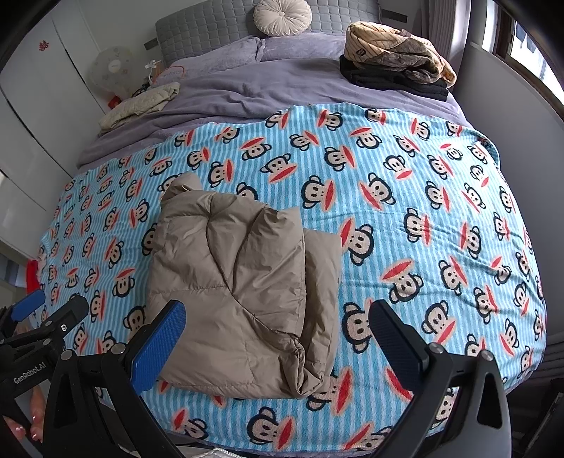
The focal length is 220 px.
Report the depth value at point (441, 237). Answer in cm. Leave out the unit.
34.7
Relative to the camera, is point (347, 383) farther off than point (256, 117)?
No.
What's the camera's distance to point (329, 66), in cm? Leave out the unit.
60.0
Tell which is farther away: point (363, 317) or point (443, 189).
point (443, 189)
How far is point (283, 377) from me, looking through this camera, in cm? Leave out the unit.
23.0
